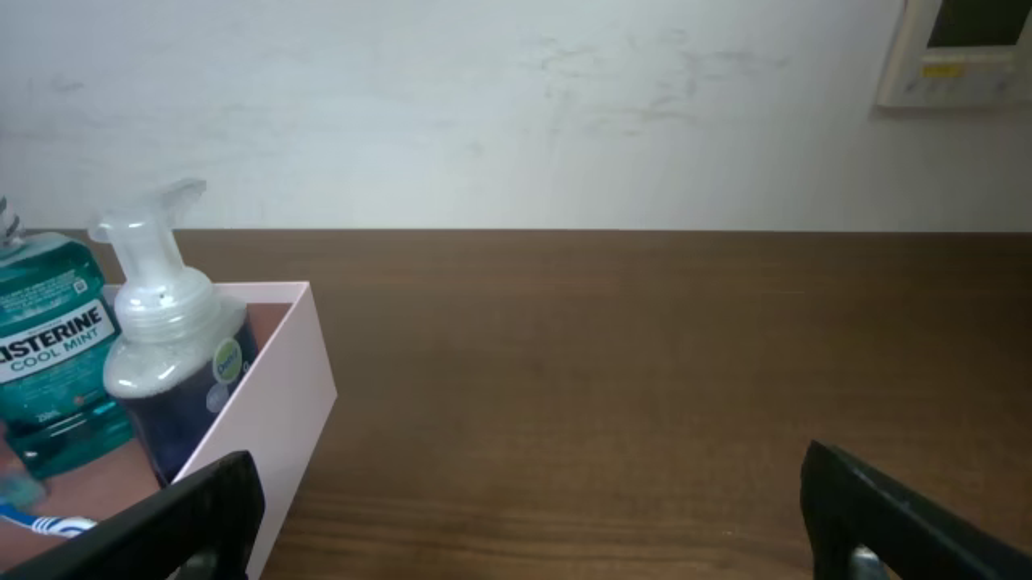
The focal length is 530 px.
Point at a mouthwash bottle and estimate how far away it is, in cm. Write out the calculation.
Location: (58, 363)
Opposite edges: (41, 235), (72, 469)
Apparent size = sqrt((72 - 41)**2 + (469 - 235)**2) = 236 px
True size ~ 14.4 cm
Depth = focal length * true size / apparent size = 530 * 14.4 / 236 = 32.3 cm
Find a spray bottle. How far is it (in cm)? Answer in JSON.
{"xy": [162, 329], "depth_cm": 24.5}
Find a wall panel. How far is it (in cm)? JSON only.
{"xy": [960, 47], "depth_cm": 49.3}
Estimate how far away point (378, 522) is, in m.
0.285
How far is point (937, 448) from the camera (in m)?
0.321
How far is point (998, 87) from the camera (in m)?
0.508
